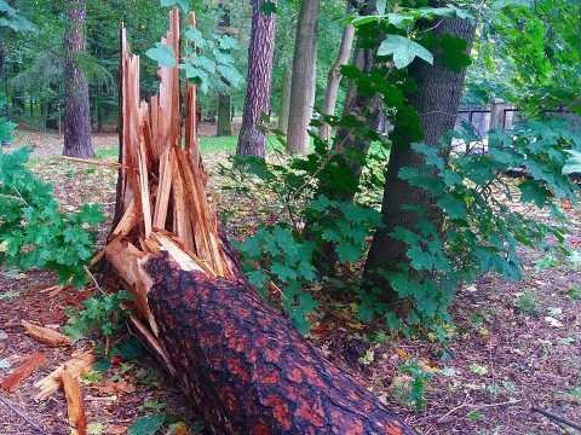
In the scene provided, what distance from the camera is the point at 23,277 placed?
14.8 feet

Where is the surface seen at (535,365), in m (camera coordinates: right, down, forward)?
(1.61, 0.98, 3.95)

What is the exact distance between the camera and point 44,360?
3.23m

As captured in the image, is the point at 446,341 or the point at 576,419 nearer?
the point at 576,419

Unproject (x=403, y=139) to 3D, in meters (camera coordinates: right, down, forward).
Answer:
(0.78, -0.54, 4.10)

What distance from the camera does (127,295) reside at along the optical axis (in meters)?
3.61

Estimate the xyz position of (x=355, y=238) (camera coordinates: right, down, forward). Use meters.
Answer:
(0.42, 0.14, 3.90)

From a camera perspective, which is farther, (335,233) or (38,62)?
(38,62)

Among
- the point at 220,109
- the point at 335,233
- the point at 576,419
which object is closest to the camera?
the point at 576,419

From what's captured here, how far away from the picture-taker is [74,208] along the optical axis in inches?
263

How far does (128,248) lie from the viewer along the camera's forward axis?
148 inches

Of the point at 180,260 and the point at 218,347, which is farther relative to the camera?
the point at 180,260

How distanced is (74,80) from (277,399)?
9221 millimetres

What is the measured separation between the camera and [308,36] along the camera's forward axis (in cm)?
1229

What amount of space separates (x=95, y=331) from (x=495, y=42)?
4.68m

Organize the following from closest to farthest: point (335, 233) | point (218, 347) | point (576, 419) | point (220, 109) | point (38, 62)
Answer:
point (218, 347)
point (576, 419)
point (335, 233)
point (38, 62)
point (220, 109)

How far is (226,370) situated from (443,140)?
2015 millimetres

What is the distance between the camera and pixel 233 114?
39267mm

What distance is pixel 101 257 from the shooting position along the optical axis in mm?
4228

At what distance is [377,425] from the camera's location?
2.25m

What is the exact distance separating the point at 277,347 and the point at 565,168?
1.38 metres

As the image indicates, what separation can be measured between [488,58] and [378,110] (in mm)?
1447

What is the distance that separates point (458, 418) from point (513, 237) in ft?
4.46
